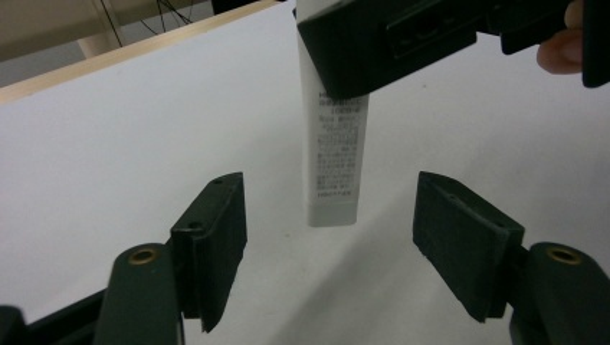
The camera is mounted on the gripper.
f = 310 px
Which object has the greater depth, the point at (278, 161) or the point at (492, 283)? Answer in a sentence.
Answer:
As for the point at (278, 161) and the point at (492, 283), the farther away is the point at (278, 161).
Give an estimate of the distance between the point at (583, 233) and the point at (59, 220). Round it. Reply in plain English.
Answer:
Straight-line distance, the point at (583, 233) to the point at (59, 220): 0.30 m.
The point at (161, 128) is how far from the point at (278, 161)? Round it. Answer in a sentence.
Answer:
In the real scene, the point at (278, 161) and the point at (161, 128) are separated by 0.11 m, point to point.
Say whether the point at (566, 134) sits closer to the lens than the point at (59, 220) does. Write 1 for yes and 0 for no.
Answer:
0
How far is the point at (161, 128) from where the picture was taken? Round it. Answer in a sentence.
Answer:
The range from the camera to the point at (161, 128) is 0.25 m.
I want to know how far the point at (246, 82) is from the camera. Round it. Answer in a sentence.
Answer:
The range from the camera to the point at (246, 82) is 0.30 m.
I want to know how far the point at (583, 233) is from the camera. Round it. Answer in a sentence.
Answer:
Measured from the camera, the point at (583, 233) is 0.17 m away.
